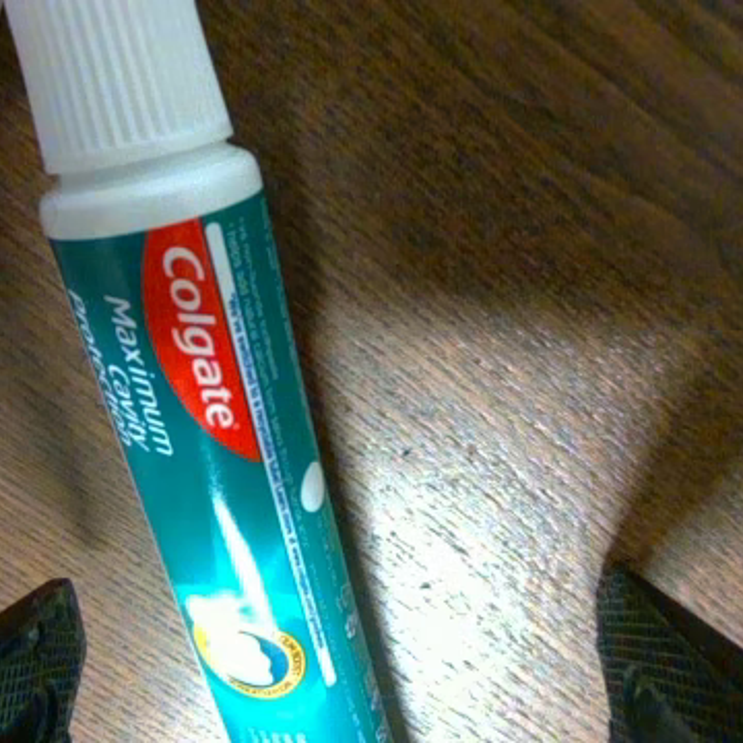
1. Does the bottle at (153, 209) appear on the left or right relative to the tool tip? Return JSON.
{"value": "left"}
